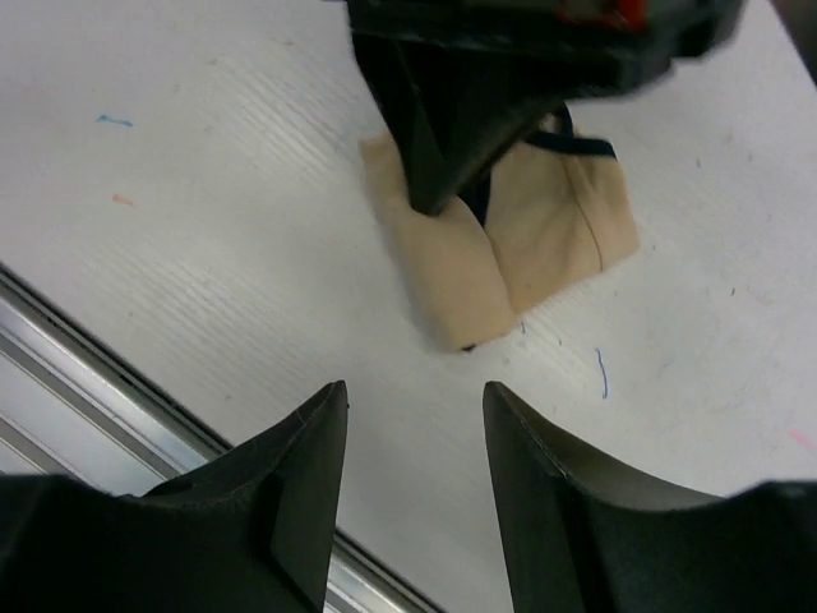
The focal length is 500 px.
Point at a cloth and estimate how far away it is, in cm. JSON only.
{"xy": [545, 224], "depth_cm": 22.7}
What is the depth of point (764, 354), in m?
0.247
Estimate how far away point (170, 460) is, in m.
0.222
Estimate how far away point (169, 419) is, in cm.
22.5
